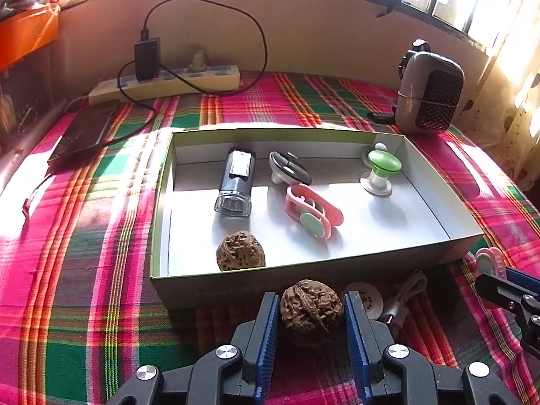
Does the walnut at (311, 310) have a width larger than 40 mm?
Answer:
no
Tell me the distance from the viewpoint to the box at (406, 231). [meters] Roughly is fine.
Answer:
Roughly 0.23 m from the viewpoint.
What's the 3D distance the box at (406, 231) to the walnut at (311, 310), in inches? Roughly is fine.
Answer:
My estimate is 6 in.
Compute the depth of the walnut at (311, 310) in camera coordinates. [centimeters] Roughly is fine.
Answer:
The walnut at (311, 310) sits about 11 cm away.
